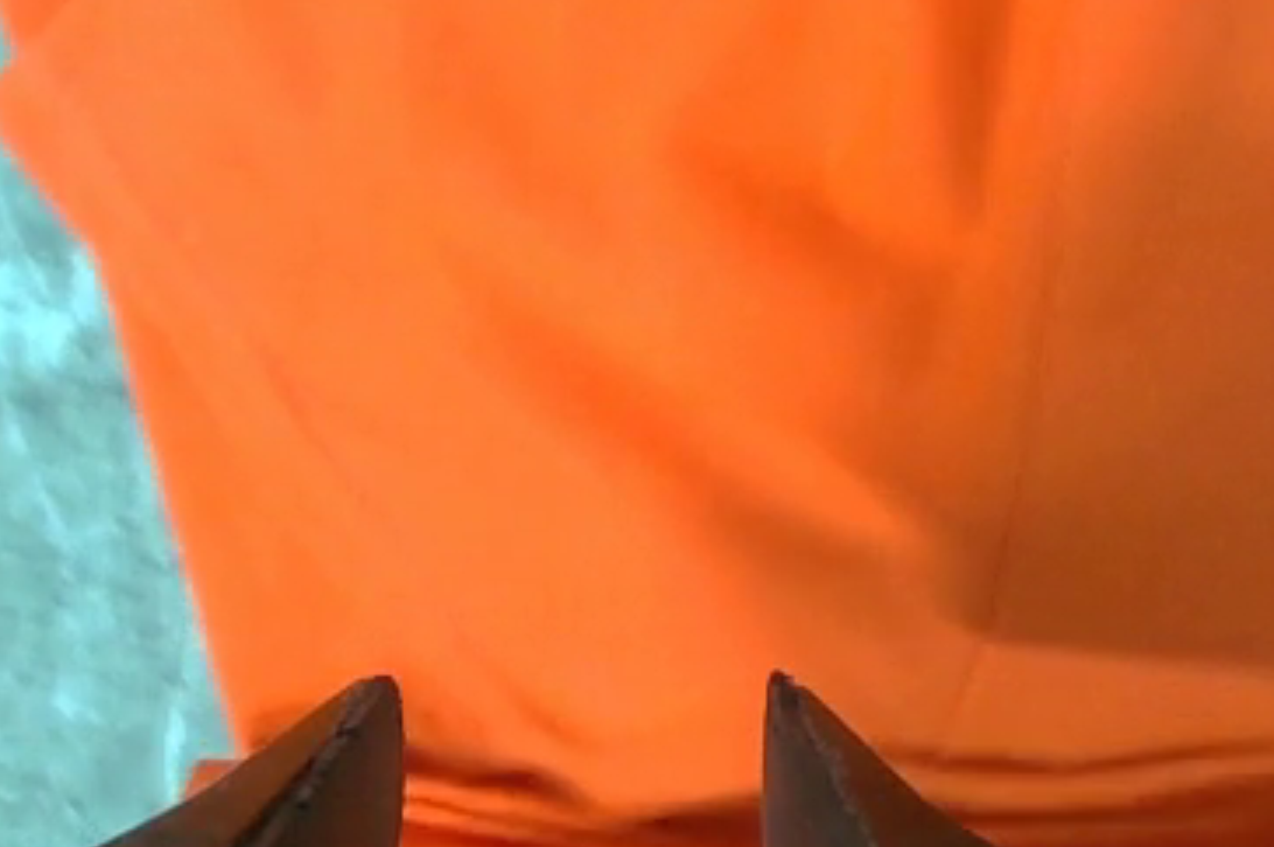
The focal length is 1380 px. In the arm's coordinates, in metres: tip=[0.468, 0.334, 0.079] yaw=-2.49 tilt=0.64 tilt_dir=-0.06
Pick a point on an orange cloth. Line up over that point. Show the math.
Orange cloth: pixel (992, 218)
Spot straight below the gripper: (769, 531)
Offset right in the image ≈ 0.025 m
Offset up in the image ≈ 0.046 m
Image right, in the arm's axes = (cos(yaw), sin(yaw)) = (cos(-2.49), sin(-2.49)) = (-0.795, -0.606)
Image up, in the arm's axes = (-sin(yaw), cos(yaw)) = (0.606, -0.795)
Move = offset right × image right + offset up × image up = 0.025 × (-0.795, -0.606) + 0.046 × (0.606, -0.795) = (0.008, -0.052) m
Goal = tip + move = (0.468, 0.334) + (0.008, -0.052) = (0.476, 0.282) m
Distance to move = √(0.008² + (-0.052)²) = 0.053 m
Lined up before moving (within 0.02 m)? 0.053 ≥ 0.02, so no
